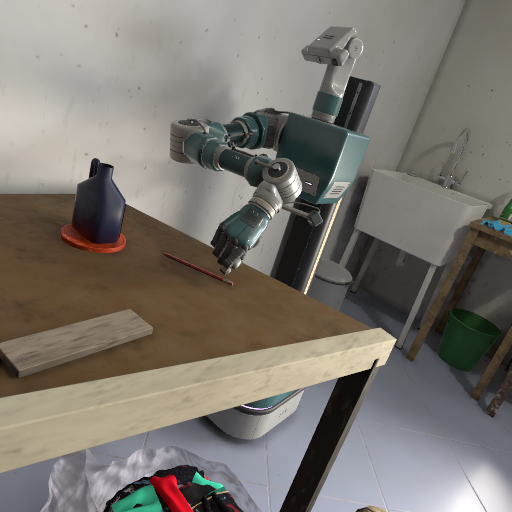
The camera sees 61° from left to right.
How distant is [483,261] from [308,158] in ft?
6.198

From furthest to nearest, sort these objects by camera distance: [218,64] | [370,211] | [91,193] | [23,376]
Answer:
[370,211]
[218,64]
[91,193]
[23,376]

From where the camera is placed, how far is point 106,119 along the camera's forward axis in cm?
111.4

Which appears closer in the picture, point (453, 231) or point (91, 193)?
point (91, 193)

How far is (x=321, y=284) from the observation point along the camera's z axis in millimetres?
2088

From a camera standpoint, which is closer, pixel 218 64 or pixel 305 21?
pixel 218 64

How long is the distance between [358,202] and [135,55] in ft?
5.908

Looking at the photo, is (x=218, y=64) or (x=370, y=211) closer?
(x=218, y=64)

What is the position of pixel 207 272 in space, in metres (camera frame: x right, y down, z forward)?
(-0.102, 0.035, 0.911)

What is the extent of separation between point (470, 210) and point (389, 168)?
0.775m

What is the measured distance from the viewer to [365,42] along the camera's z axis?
189.1 centimetres

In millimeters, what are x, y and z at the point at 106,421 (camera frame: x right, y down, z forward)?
(-175, 194, 506)

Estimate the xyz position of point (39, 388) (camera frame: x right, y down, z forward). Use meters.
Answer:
(-0.250, 0.153, 0.500)

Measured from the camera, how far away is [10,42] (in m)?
0.877

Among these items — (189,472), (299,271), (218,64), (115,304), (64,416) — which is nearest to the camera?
(64,416)

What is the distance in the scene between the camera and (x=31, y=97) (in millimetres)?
953

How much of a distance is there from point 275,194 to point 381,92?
1.643 meters

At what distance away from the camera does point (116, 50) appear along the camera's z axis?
3.455 ft

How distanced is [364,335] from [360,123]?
723 mm

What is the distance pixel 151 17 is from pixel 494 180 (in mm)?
2206

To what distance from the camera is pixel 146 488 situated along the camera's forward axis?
1.005 metres

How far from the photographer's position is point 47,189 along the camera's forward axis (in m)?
1.076

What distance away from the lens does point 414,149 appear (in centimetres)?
278.1
